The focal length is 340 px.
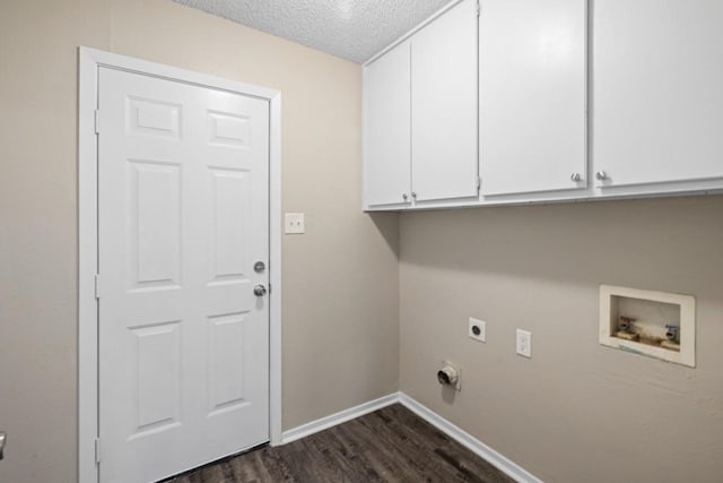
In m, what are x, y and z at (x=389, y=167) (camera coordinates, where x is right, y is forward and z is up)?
(0.17, 2.05, 0.44)

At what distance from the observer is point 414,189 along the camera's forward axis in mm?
1877

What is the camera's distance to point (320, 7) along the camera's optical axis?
1.67 meters

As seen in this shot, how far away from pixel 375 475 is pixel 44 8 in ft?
8.37

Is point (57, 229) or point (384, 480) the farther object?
point (384, 480)

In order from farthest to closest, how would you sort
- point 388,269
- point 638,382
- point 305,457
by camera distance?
1. point 388,269
2. point 305,457
3. point 638,382

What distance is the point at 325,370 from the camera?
2.17 metres

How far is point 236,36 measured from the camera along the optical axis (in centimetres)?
182

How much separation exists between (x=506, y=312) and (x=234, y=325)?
4.75 ft

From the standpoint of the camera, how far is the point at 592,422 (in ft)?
4.77

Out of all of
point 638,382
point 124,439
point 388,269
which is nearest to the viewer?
point 638,382

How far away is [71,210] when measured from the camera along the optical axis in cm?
146

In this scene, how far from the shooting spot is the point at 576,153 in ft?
3.91

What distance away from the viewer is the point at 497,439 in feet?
5.98

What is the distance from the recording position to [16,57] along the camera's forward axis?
1349 millimetres

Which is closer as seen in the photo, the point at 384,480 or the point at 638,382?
the point at 638,382

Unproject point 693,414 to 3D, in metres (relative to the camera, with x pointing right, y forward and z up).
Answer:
(1.17, 1.21, -0.61)

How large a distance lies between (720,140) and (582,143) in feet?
1.11

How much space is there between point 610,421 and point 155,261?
2118mm

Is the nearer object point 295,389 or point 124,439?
point 124,439

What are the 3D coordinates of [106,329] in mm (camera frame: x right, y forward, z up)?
(-1148, 1544, -397)

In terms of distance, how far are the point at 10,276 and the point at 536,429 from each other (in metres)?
2.38

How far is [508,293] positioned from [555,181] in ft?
2.34
